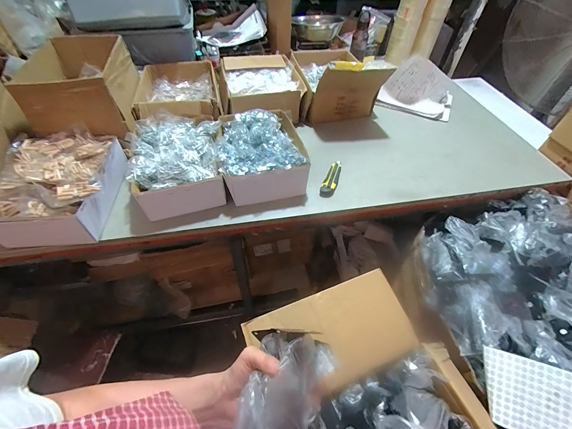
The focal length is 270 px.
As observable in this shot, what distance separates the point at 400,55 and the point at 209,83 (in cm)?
92.4

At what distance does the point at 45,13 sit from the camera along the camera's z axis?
1017 millimetres

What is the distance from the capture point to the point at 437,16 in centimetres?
118.2

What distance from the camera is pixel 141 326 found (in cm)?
116.7

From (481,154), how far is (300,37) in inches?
32.05

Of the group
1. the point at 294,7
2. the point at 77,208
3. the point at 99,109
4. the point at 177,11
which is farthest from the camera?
the point at 294,7

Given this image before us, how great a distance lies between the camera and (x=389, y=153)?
942mm

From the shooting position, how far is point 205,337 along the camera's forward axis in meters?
1.223

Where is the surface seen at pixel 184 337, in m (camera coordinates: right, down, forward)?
(-0.456, 0.552, 1.215)

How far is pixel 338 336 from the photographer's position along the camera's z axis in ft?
1.603

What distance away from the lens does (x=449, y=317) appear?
616 mm

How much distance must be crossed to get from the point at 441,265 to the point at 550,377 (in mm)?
277

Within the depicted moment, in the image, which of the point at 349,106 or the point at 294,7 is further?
the point at 294,7

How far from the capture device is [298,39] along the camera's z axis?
1.106 m

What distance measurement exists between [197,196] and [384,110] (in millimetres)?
806

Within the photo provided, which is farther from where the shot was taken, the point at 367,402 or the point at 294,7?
the point at 294,7

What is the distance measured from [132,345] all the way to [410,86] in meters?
1.564

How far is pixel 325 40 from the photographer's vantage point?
3.672 ft

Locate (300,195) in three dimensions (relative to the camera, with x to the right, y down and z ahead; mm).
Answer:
(41, -54, 767)

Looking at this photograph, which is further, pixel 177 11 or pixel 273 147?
pixel 177 11

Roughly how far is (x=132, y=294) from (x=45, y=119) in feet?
2.291

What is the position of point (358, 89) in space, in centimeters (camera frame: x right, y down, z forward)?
(24.7, -42.5, 92.6)

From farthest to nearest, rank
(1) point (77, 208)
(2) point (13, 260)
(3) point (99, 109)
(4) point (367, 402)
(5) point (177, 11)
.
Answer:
(5) point (177, 11) → (3) point (99, 109) → (2) point (13, 260) → (1) point (77, 208) → (4) point (367, 402)
